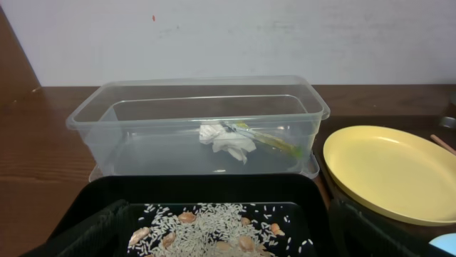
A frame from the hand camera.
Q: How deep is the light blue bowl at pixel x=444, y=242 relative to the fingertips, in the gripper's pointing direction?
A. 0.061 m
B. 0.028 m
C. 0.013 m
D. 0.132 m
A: A.
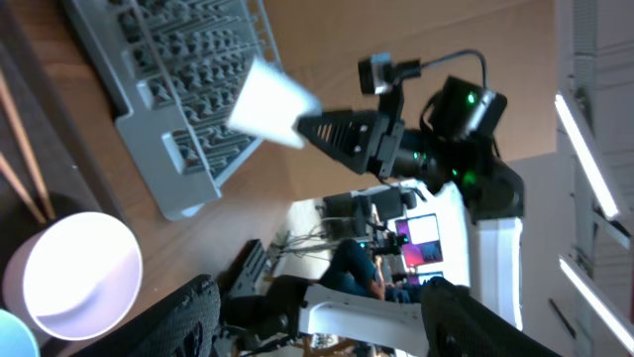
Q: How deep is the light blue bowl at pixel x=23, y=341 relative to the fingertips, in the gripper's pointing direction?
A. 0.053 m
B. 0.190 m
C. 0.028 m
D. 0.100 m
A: D.
